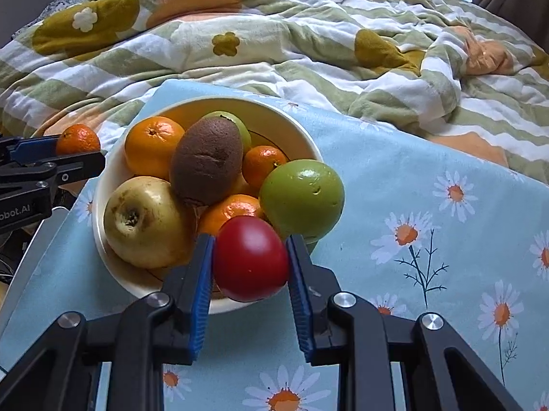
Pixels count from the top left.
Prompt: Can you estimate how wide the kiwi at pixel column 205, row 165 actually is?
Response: 4.7 cm.

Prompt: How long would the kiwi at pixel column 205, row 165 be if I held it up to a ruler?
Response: 6.6 cm.

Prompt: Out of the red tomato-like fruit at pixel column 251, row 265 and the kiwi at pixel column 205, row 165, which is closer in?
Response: The red tomato-like fruit.

